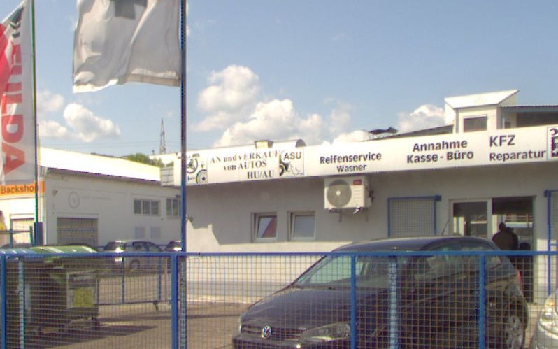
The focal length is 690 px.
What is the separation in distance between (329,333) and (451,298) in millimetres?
1361

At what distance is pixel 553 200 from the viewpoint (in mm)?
13706

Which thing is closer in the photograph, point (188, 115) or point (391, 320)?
point (391, 320)

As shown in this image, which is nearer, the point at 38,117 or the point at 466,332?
the point at 466,332

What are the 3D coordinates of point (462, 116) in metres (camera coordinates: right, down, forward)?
(19.61, -5.84, 77.94)

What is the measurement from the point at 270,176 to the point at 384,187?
8.07 feet

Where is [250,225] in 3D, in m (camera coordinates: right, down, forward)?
(-0.71, 1.17, 16.48)

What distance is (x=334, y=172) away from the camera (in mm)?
14914

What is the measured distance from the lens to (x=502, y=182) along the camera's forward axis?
46.4ft

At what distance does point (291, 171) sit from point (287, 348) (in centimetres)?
975

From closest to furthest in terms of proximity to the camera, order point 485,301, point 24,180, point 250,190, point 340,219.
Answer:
point 485,301, point 24,180, point 340,219, point 250,190

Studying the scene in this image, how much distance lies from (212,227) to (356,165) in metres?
4.07

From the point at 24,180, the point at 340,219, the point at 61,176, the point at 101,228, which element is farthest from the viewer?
the point at 101,228

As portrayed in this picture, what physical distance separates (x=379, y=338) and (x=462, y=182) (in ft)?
29.2

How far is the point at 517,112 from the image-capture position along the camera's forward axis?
76209mm

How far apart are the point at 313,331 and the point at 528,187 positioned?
30.8 feet

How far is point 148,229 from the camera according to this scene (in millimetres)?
35846

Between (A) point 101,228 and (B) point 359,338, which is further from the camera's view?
(A) point 101,228

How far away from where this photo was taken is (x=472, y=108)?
77580mm

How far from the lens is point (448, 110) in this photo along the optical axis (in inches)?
3179

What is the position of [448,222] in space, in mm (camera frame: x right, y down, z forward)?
(3442, 970, 14527)

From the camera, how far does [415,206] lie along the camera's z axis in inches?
583

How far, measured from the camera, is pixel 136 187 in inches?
1379
